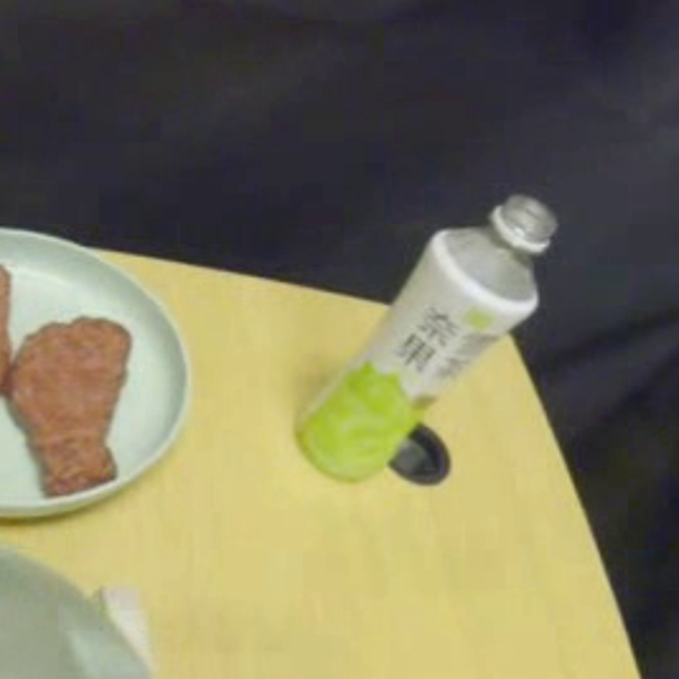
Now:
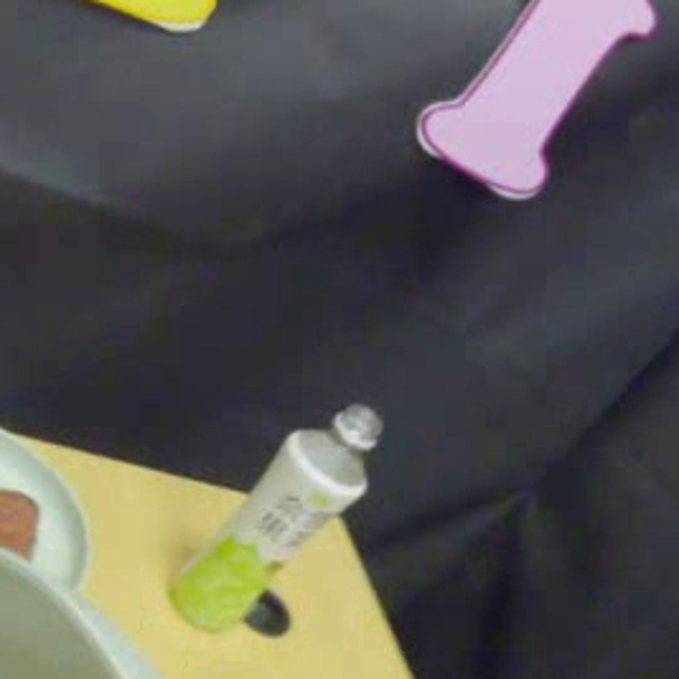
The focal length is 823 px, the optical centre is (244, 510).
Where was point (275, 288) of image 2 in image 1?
[417, 68]
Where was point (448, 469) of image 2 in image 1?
[636, 276]
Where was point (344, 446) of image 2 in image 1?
[506, 249]
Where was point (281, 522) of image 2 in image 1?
[427, 347]
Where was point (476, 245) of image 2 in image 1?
[654, 27]
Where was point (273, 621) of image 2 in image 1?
[427, 465]
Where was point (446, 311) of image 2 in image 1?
[627, 97]
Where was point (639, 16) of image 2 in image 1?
out of view
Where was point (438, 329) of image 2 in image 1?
[620, 118]
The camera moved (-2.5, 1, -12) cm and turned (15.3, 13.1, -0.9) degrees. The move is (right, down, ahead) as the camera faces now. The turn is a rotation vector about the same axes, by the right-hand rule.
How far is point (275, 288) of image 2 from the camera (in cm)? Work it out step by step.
Match in image 1: (417, 68)
Lens distortion: too large to triangulate
Estimated depth: about 72.8 cm
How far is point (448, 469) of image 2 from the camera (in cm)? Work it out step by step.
Match in image 1: (636, 276)
Lens distortion: too large to triangulate
Estimated depth: about 98.6 cm
